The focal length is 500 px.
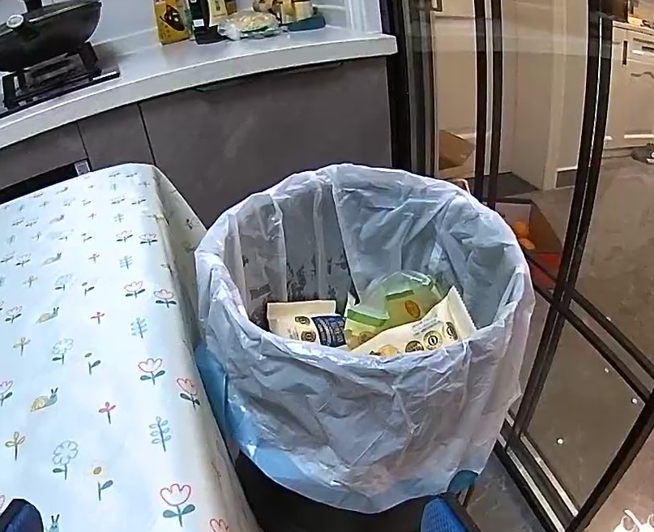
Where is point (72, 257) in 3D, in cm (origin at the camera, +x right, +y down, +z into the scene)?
(-22.9, -1.5, 41.9)

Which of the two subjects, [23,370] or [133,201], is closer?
[23,370]

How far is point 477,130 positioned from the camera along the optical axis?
0.905 m

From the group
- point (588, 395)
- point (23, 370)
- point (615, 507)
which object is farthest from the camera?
point (615, 507)

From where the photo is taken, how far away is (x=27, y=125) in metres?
0.773

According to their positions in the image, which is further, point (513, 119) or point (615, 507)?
point (615, 507)

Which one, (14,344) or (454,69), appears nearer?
(14,344)

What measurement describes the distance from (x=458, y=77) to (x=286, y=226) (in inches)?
26.07

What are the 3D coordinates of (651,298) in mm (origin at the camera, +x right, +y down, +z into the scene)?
(478, 19, 624)

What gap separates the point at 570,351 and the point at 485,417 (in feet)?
1.902

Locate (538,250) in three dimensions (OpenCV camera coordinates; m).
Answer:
(0.377, -0.041, 0.844)

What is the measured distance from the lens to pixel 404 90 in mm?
1050

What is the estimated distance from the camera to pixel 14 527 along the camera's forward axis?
7.9 centimetres

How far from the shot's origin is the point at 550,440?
921 mm

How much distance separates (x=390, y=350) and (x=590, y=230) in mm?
503

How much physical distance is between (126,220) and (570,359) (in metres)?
0.760

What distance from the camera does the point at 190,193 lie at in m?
0.984

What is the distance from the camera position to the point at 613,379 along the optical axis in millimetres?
725

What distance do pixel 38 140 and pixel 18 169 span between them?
70 millimetres

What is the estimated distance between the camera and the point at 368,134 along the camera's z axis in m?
1.076

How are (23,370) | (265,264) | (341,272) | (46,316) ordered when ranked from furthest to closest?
1. (341,272)
2. (265,264)
3. (46,316)
4. (23,370)

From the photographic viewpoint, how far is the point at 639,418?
25.14 inches

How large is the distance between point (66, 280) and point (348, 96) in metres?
0.772
